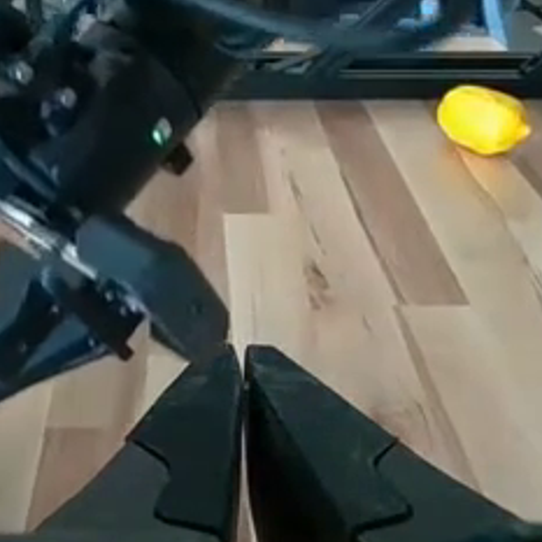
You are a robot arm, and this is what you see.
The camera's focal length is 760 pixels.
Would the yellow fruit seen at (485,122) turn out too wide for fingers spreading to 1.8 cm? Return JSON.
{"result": true}
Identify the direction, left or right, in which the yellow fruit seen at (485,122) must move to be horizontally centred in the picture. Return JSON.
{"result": "left"}
